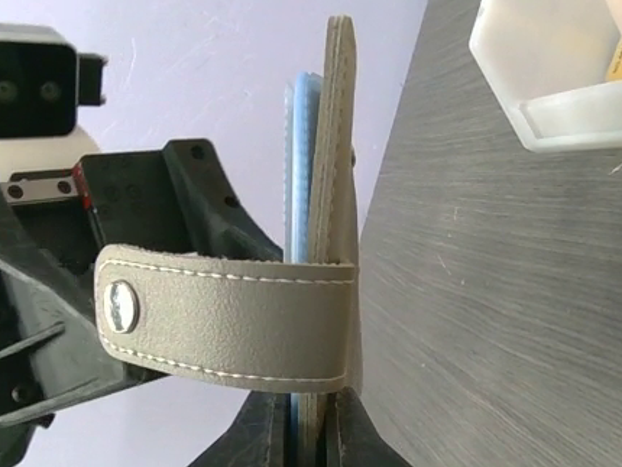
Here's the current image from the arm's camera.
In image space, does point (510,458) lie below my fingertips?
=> Yes.
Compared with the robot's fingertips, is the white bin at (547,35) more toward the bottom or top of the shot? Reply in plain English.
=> The white bin at (547,35) is closer to the top edge than the robot's fingertips.
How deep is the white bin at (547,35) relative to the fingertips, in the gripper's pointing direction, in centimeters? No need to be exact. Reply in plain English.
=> The along-axis distance from the fingertips to the white bin at (547,35) works out to 23 centimeters.
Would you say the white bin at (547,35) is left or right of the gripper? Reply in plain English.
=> With the gripper as reference, the white bin at (547,35) sits to the right.
